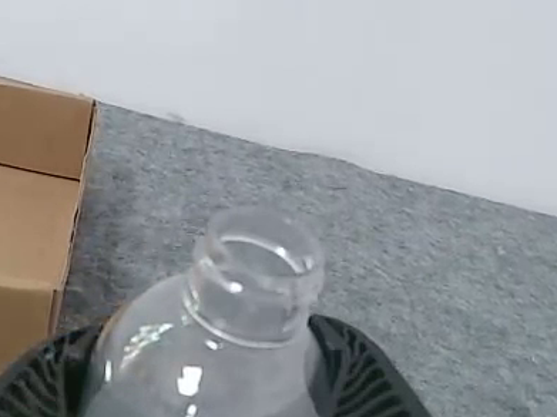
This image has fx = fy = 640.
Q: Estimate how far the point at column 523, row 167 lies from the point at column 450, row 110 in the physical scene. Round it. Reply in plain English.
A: Measured in 3D, the distance from the point at column 450, row 110 to the point at column 523, row 167 is 9cm.
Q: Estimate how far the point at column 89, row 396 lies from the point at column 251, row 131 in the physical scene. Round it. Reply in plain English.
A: Measured in 3D, the distance from the point at column 251, row 131 to the point at column 89, row 396 is 45cm.
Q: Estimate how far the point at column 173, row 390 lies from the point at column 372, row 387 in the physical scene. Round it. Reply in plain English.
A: Measured in 3D, the distance from the point at column 372, row 387 to the point at column 173, row 390 is 3cm.
